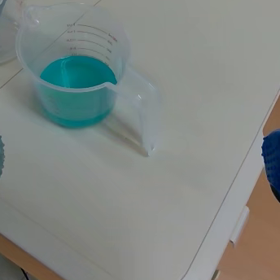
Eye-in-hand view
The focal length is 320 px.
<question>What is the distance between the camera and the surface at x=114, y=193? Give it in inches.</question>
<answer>12.2</answer>
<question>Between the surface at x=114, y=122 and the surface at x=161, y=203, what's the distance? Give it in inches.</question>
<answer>3.9</answer>
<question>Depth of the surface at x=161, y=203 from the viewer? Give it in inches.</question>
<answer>12.2</answer>
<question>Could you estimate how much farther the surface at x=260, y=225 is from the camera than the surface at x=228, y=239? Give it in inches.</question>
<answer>11.2</answer>
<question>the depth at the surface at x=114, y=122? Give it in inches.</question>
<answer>13.4</answer>
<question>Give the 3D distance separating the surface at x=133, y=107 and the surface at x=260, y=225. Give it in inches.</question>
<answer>15.3</answer>
